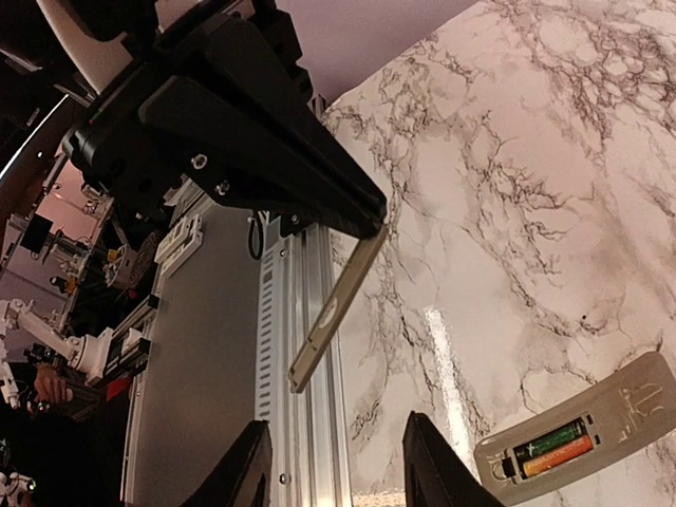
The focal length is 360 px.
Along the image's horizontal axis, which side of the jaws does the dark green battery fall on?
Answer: Right.
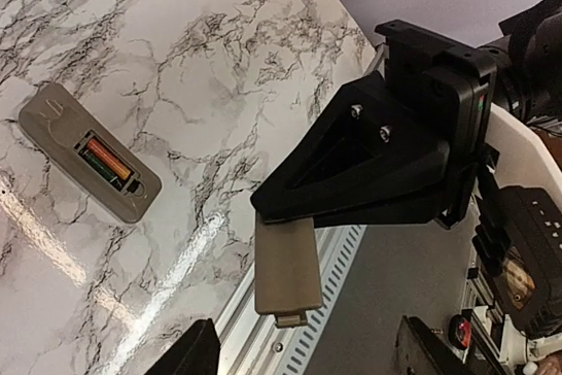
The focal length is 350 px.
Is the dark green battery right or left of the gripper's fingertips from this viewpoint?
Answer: Left.
